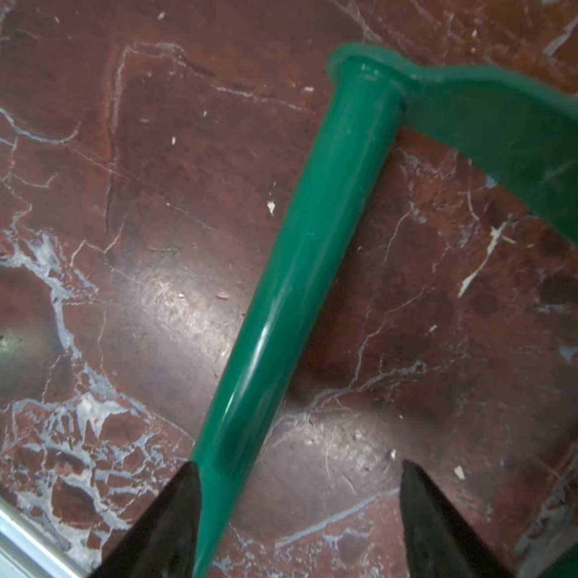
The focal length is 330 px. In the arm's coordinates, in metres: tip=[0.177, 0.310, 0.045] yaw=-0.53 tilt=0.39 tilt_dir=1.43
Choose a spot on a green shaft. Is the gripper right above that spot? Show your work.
Green shaft: pixel (365, 109)
Where the gripper would land: (314, 414)
Offset right in the picture ≈ 0.016 m
Offset up in the picture ≈ 0.097 m
Picture right, in the arm's axes = (cos(yaw), sin(yaw)) = (cos(-0.53), sin(-0.53)) = (0.863, -0.506)
Picture up, in the arm's axes = (-sin(yaw), cos(yaw)) = (0.506, 0.863)
Move = offset right × picture right + offset up × picture up = 0.016 × (0.863, -0.506) + 0.097 × (0.506, 0.863) = (0.063, 0.076) m
Goal = tip + move = (0.177, 0.310) + (0.063, 0.076) = (0.240, 0.386) m
Length of the move = √(0.063² + 0.076²) = 0.099 m
Lined up (within 0.02 m)? 0.099 ≥ 0.02, so no
